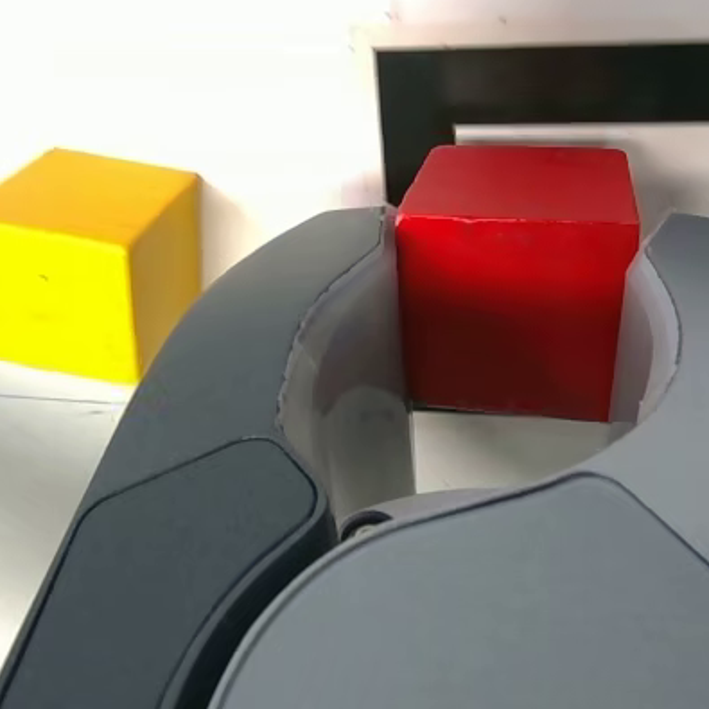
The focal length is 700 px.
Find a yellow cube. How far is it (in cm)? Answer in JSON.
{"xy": [81, 246], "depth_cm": 14.8}
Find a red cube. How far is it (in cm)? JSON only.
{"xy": [516, 237], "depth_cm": 11.4}
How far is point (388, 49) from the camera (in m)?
0.16
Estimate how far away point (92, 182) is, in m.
0.17
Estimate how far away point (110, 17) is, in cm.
16.3
